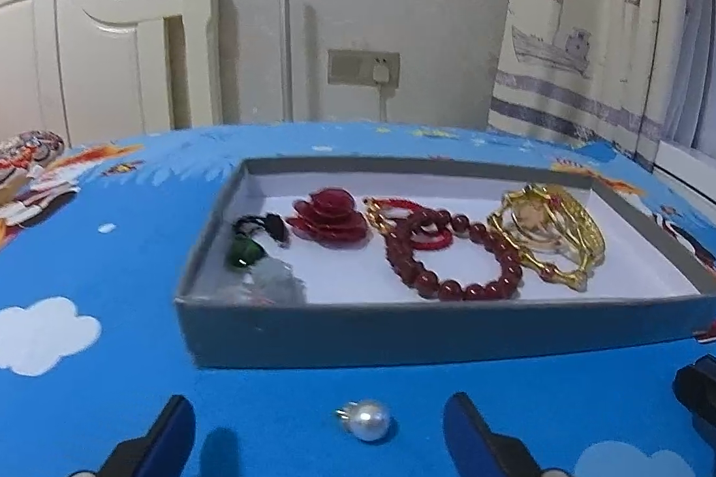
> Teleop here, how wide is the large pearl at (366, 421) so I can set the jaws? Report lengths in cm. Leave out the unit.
1.5
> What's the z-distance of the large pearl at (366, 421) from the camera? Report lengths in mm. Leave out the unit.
125
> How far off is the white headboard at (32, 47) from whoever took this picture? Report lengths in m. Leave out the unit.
0.721
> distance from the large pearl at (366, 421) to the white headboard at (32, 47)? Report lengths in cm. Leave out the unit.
122.7
